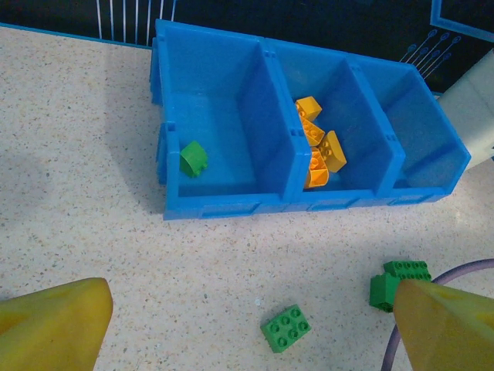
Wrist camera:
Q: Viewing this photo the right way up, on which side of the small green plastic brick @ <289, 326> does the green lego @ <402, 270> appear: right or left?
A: Right
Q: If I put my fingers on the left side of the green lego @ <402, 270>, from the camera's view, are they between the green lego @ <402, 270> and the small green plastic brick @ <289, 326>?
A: Yes
